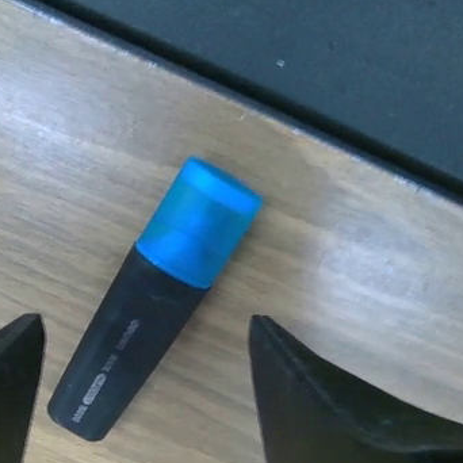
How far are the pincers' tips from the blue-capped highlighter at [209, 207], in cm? 3.9 cm.
